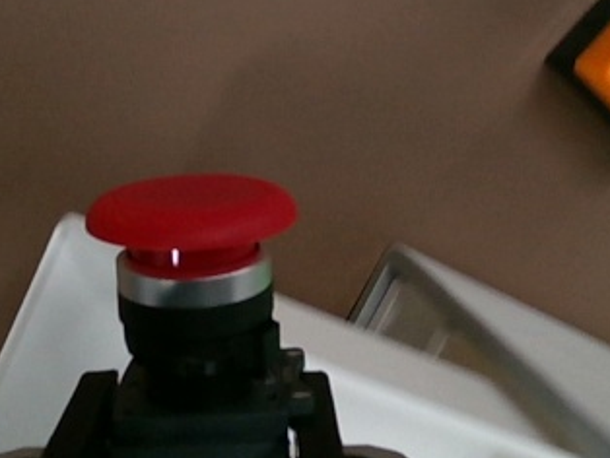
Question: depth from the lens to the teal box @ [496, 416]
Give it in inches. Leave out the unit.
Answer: Not found

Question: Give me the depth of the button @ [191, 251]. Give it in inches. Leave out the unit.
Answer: 5.3

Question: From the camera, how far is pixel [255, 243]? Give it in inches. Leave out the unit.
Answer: 5.8

